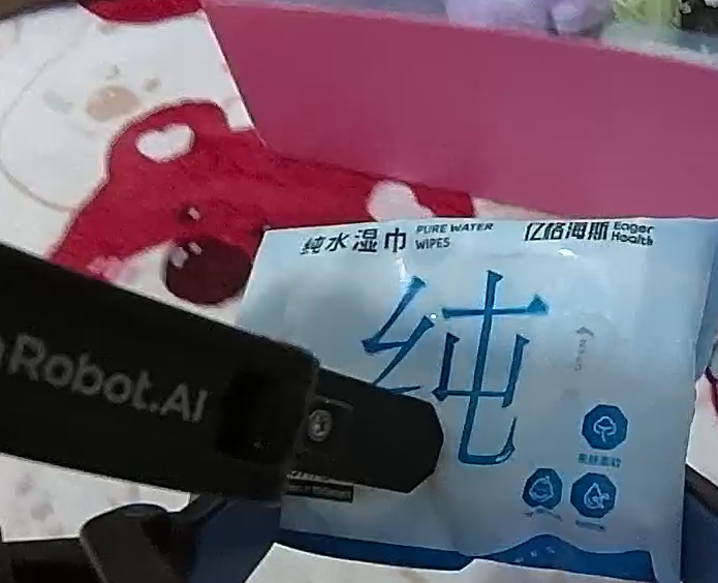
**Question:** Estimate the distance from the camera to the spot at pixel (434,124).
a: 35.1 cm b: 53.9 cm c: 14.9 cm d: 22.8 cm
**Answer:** a

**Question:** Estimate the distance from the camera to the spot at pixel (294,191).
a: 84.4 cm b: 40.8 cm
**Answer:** b

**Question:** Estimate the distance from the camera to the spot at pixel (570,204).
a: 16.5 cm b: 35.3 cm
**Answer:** b

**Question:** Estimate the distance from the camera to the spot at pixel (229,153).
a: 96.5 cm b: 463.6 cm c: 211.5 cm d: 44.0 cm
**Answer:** d

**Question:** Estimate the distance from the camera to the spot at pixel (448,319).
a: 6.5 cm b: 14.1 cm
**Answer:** b

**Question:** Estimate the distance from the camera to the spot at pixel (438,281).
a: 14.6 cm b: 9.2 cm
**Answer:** a

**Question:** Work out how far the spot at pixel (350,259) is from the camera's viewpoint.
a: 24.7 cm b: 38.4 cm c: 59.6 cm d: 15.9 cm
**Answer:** d

